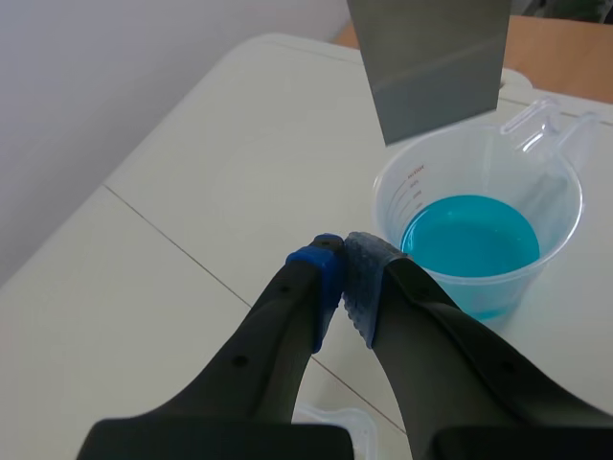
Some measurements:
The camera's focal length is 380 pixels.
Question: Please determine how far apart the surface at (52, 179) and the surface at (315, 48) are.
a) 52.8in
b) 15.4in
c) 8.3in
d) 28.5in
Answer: b

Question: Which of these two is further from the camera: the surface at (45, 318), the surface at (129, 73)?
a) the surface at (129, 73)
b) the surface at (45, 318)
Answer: a

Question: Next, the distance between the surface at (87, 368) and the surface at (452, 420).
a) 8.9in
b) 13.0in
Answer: b

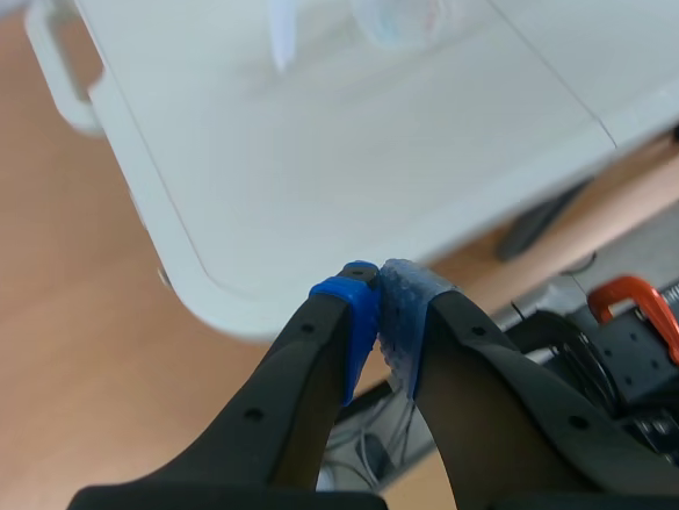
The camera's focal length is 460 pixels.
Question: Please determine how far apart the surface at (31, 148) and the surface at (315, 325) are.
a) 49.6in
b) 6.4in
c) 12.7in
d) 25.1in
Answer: d

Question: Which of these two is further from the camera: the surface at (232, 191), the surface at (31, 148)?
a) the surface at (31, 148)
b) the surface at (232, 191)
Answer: a

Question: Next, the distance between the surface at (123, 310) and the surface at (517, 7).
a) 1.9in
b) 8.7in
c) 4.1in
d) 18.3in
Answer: d

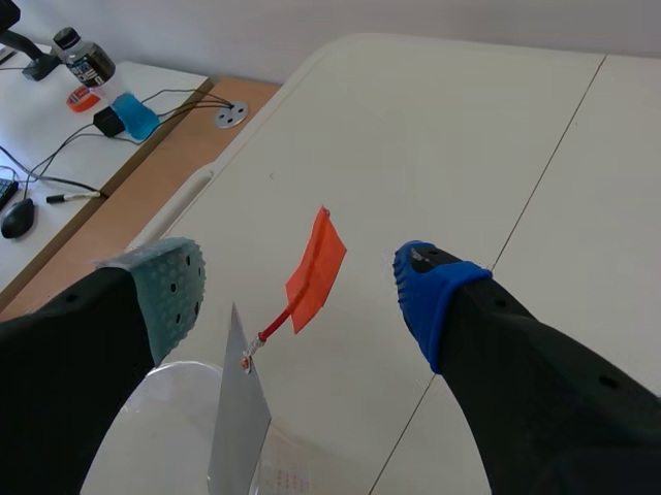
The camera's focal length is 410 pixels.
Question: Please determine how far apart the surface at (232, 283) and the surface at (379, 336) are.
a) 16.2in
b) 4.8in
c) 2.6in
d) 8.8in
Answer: b

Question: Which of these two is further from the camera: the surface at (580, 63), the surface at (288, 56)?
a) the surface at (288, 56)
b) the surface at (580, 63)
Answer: a

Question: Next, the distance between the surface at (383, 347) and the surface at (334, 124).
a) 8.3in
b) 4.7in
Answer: a

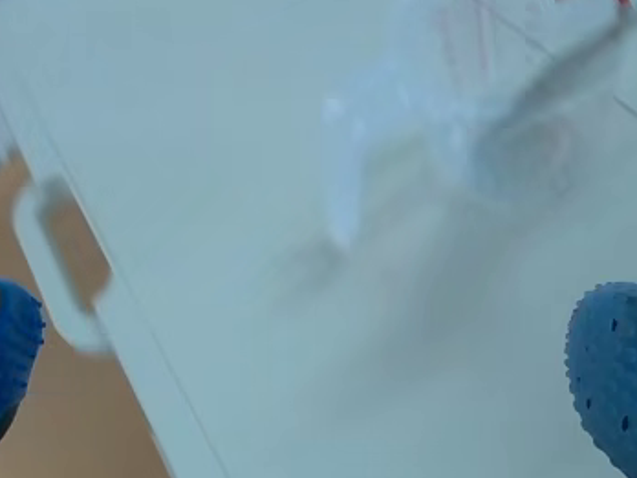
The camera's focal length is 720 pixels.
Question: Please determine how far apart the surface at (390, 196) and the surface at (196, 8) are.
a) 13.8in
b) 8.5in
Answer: b

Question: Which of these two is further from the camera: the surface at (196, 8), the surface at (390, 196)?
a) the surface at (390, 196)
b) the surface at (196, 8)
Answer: b

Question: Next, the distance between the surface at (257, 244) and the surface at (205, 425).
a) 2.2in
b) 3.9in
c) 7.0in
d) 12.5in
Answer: b

